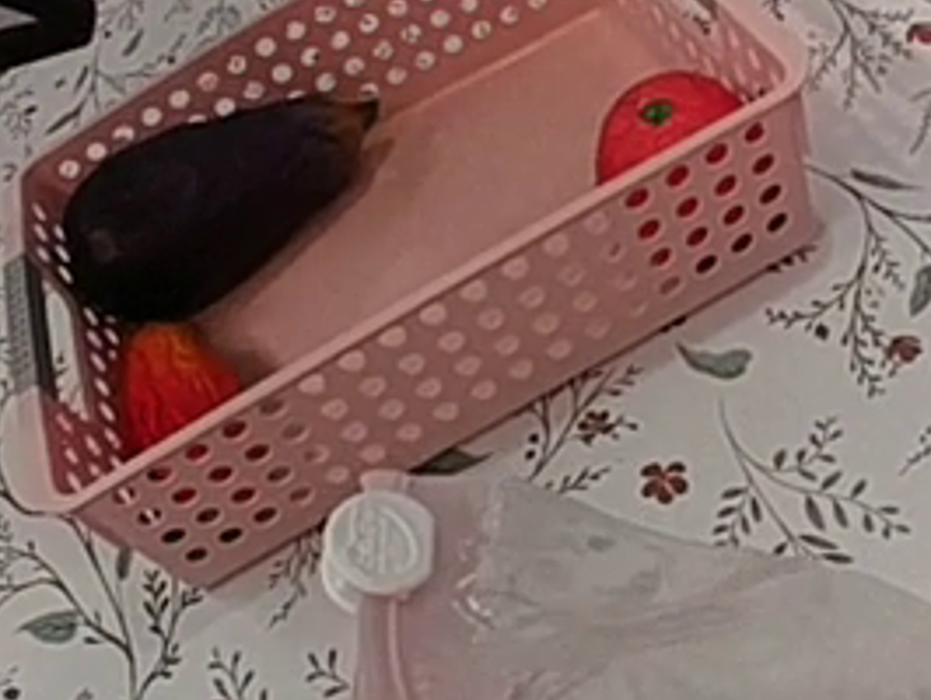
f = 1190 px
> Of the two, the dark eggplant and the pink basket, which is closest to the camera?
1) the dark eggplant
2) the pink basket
2) the pink basket
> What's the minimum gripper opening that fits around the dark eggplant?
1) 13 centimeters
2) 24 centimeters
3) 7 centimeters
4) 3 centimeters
3) 7 centimeters
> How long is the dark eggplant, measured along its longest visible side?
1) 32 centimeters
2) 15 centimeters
2) 15 centimeters
